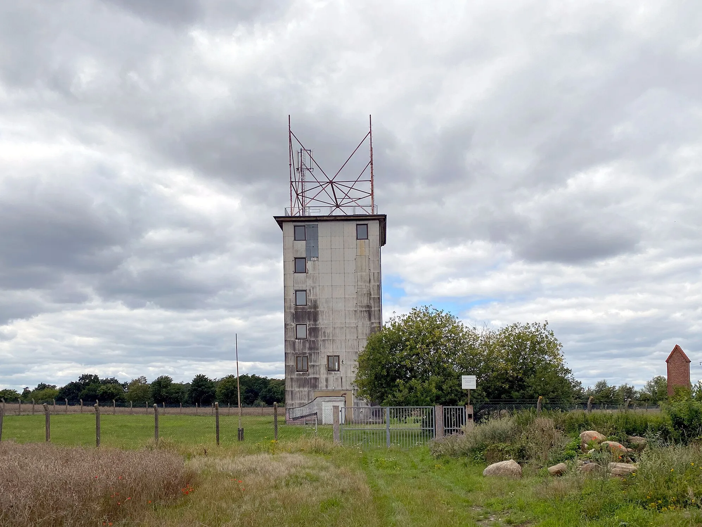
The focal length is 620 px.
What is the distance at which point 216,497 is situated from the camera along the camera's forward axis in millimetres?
12716

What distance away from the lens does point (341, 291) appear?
58497 millimetres

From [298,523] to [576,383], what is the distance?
50954mm

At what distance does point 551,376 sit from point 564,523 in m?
27.8

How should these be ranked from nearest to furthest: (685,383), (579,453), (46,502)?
1. (46,502)
2. (579,453)
3. (685,383)

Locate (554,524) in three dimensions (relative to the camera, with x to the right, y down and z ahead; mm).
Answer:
(3662, 4685, 11081)

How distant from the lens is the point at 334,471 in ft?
56.2

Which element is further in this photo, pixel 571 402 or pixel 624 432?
pixel 571 402

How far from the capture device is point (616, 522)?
34.9ft

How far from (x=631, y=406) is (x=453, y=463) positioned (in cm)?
2121

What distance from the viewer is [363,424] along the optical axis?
3012 centimetres

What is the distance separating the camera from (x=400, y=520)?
38.7ft

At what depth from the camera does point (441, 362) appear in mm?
35921

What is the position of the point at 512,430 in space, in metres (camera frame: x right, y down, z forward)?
(5.61, 5.80, 21.39)

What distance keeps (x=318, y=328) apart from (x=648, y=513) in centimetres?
4779

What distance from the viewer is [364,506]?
41.6ft

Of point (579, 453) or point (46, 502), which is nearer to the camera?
point (46, 502)

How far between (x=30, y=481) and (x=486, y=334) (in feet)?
112

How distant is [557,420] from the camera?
72.4ft

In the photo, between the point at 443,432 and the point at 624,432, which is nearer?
the point at 624,432

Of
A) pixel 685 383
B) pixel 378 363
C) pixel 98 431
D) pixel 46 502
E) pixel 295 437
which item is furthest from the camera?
pixel 685 383

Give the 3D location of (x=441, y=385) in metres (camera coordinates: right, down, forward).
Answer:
(4.99, 6.72, 33.95)

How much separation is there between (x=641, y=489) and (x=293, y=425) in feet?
126
